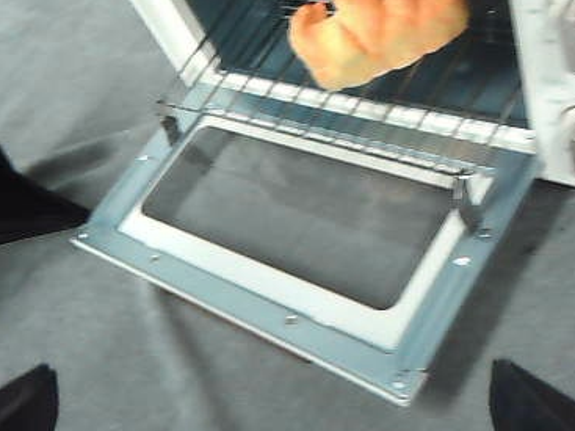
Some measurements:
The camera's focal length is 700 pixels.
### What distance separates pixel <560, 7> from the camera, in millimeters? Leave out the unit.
305

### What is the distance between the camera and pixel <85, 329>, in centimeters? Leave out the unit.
51.0

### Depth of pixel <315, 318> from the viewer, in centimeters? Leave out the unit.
43.3

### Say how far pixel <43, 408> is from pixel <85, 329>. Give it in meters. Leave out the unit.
0.413

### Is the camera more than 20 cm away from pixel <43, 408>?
No

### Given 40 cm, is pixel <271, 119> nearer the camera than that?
No

